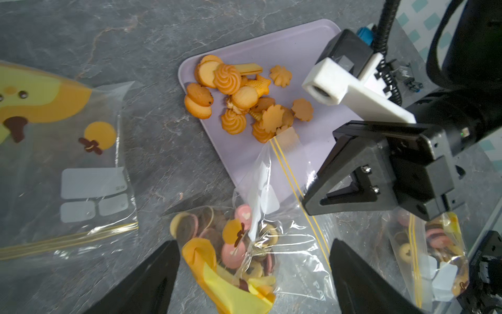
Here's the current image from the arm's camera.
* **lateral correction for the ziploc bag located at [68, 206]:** left
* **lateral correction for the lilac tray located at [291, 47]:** right
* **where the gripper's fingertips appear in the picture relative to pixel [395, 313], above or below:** above
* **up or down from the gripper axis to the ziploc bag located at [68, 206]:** down
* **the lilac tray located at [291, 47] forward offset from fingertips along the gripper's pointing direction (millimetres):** 355
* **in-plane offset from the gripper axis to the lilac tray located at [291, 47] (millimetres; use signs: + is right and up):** (81, 105)
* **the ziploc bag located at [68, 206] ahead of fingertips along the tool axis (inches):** 2.8
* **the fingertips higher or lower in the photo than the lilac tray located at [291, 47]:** lower
